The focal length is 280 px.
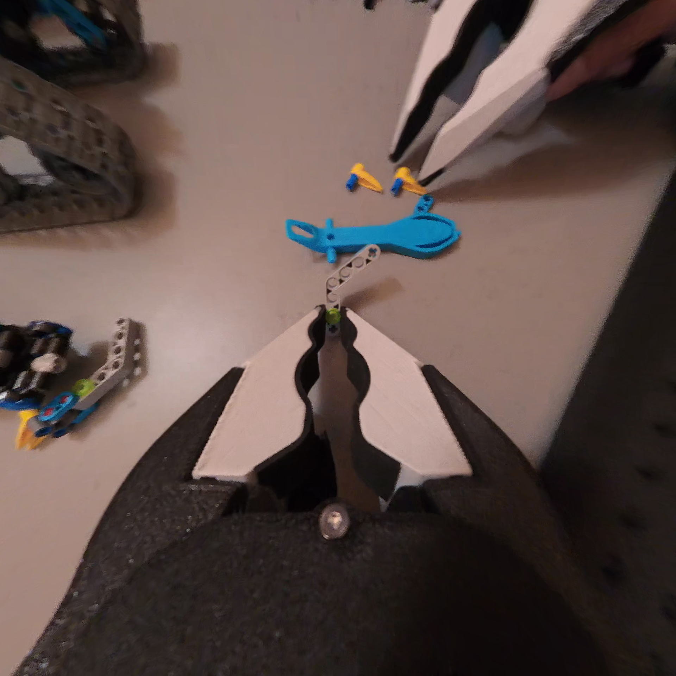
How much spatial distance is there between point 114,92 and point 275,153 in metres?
0.13

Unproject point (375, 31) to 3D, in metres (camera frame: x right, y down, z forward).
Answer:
(0.028, -0.230, 0.213)

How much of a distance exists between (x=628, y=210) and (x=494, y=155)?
3.40 inches

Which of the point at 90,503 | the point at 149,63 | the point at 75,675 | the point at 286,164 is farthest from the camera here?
the point at 149,63

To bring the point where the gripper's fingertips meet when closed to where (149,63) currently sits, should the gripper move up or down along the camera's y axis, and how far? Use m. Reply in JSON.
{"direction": "up", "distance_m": 0.188}

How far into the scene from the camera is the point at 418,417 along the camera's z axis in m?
0.08

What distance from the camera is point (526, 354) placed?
15.3 cm

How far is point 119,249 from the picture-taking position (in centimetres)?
17.2

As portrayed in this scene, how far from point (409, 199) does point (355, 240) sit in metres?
0.05

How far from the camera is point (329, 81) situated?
0.664 feet

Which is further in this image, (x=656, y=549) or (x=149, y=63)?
(x=149, y=63)

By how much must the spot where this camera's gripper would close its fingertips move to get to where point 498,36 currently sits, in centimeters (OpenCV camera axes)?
(8.6, -14.8, 0.0)

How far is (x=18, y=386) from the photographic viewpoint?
0.404 ft

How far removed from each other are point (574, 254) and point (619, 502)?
0.13 meters

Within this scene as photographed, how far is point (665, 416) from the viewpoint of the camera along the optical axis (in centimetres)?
12.5

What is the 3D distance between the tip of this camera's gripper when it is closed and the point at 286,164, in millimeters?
110

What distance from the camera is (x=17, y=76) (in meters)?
0.13

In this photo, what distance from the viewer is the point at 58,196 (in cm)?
17.2

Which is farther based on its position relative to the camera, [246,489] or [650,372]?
[650,372]

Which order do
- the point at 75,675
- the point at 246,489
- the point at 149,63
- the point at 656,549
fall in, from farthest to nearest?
the point at 149,63
the point at 656,549
the point at 246,489
the point at 75,675

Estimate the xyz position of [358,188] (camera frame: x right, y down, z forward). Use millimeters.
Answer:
(13, -95, 180)

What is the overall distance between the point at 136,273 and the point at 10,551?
0.15 meters

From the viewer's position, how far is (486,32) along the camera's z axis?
0.15m

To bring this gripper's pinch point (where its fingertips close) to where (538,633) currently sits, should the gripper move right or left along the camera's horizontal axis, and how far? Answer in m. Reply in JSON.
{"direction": "right", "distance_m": 0.028}

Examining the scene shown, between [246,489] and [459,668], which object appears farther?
[246,489]

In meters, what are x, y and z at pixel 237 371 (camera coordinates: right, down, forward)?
(-0.033, 0.011, 0.092)

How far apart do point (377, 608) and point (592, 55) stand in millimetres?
241
